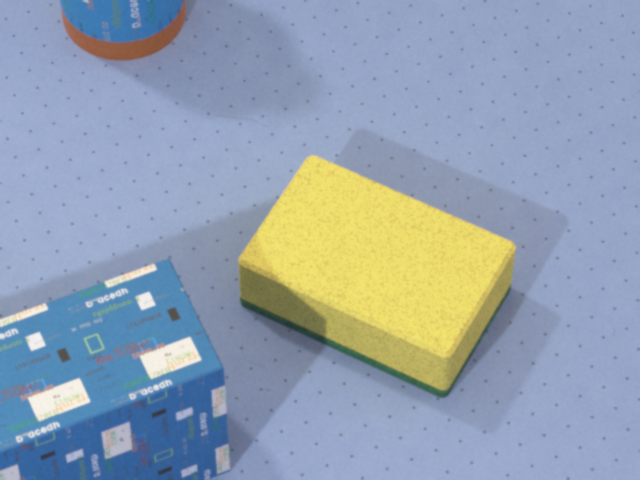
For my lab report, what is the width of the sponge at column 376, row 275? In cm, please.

Around 8.0 centimetres, I'd say.

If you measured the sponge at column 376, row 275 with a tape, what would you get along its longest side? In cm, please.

Approximately 11.7 centimetres.

